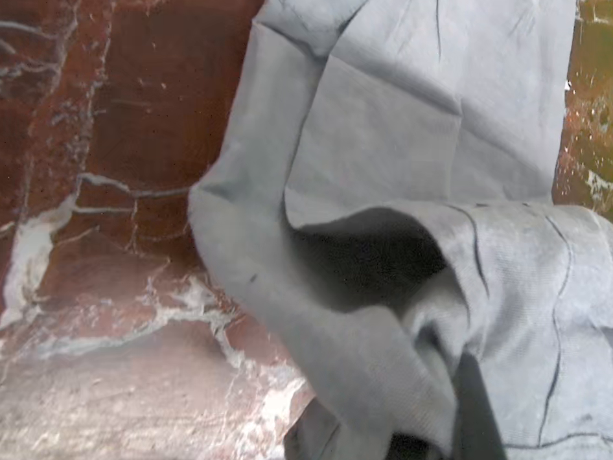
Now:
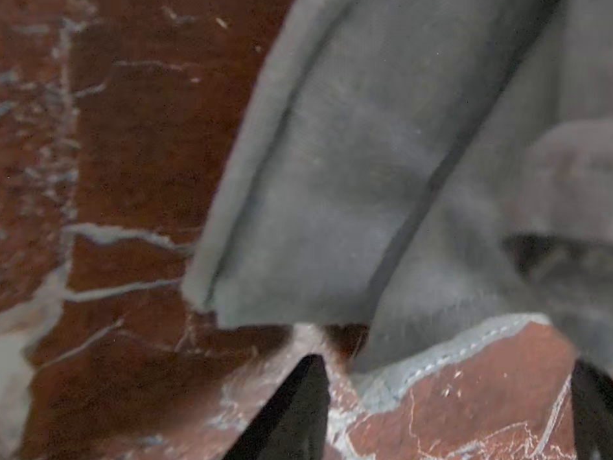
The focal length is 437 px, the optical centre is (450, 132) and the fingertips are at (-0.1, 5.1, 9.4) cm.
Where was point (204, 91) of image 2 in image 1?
[152, 116]
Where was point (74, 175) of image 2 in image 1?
[87, 149]
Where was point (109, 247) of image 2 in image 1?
[98, 187]
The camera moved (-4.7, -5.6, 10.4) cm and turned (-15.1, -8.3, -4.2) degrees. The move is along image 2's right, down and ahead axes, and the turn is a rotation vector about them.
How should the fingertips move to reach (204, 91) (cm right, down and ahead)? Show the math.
Match in image 1: (152, 116)
Lens distortion: small
Without the rotation = (152, 116) rotated by (15.1, 8.3, 4.2) degrees = (231, -16)
Parallax in y = -16 - 91 = -107 px
Pixels from centre = -16 - 132 = -148 px
Depth = (focal length × move down - pixels from centre × move ahead) / parallax = (437 × (-5.6) - (-148) × 10.4) / (-107) = (-2447.2 - (-1539.2)) / (-107) = -908 / (-107) = 8.5 cm
Right of the camera = (x - centre x) × depth / focal length = (204 - 450) × 8.5 / 437 = -4.8 cm
Down from the camera = (y - centre y) × depth / focal length = (91 - 132) × 8.5 / 437 = -0.8 cm
From the fingertips = (right, down, depth) - fingertips = (-4.8, -0.8, 8.5) - (-0.1, 5.1, 9.4) = (-4.7, -5.9, -0.9) cm
If I closed now, would that point be between the fingertips? no
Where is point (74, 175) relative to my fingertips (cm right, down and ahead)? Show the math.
Match in image 1: (87, 149)
Lens distortion: small
Without the rotation = (87, 149) rotated by (15.1, 8.3, 4.2) degrees = (178, 13)
Parallax in y = 13 - 175 = -162 px
Pixels from centre = 13 - 132 = -119 px
Depth = (focal length × move down - pixels from centre × move ahead) / parallax = (437 × (-5.6) - (-119) × 10.4) / (-162) = (-2447.2 - (-1237.6)) / (-162) = -1209.6 / (-162) = 7.5 cm
Right of the camera = (x - centre x) × depth / focal length = (74 - 450) × 7.5 / 437 = -6.5 cm
Down from the camera = (y - centre y) × depth / focal length = (175 - 132) × 7.5 / 437 = 0.7 cm
From the fingertips = (right, down, depth) - fingertips = (-6.5, 0.7, 7.5) - (-0.1, 5.1, 9.4) = (-6.4, -4.4, -1.9) cm
If I closed now, would that point be between the fingertips? no
